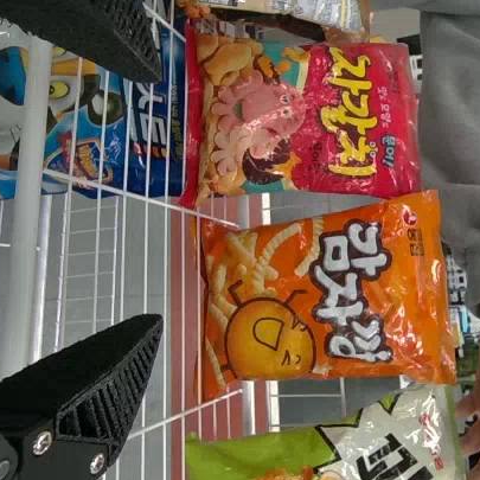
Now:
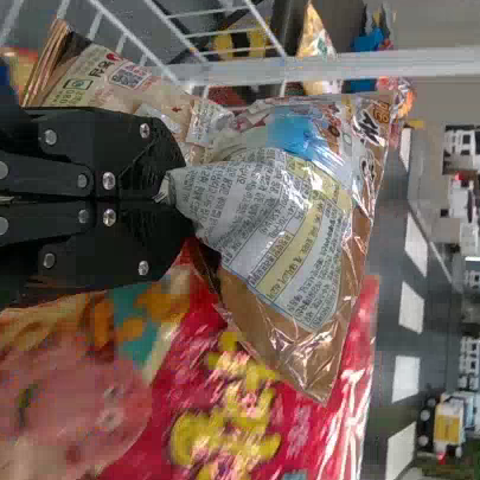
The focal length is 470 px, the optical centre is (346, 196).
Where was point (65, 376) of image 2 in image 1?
[255, 94]
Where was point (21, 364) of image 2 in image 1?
[229, 92]
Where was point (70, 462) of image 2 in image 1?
[271, 136]
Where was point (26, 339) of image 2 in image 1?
[226, 81]
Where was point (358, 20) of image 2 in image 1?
out of view
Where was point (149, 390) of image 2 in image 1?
[302, 97]
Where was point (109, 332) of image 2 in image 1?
[272, 70]
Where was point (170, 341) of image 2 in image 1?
[306, 72]
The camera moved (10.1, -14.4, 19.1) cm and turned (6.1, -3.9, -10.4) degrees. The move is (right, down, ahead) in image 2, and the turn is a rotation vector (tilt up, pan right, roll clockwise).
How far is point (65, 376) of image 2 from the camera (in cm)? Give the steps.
In image 1: (255, 94)
Lens distortion: small
With the camera's turn undone = (255, 94) rotated by (-6.1, 3.9, 10.4) degrees = (304, 134)
Parallax in y = 134 - 376 = -242 px
Pixels from centre = 134 - 196 = -62 px
Depth = (focal length * move down - pixels from centre * move ahead) / parallax = (470 * (-14.4) - (-62) * 19.1) / (-242) = (-6768 - (-1184.2)) / (-242) = -5583.8 / (-242) = 23.1 cm
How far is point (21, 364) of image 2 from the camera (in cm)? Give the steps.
In image 1: (229, 92)
Lens distortion: small
With the camera's turn undone = (229, 92) rotated by (-6.1, 3.9, 10.4) degrees = (280, 128)
Parallax in x = 280 - 21 = 259 px
Pixels from centre = 280 - 346 = -66 px
Depth = (focal length * move right - pixels from centre * move ahead) / parallax = (470 * 10.1 - (-66) * 19.1) / 259 = (4747 - (-1260.6)) / 259 = 6007.6 / 259 = 23.2 cm
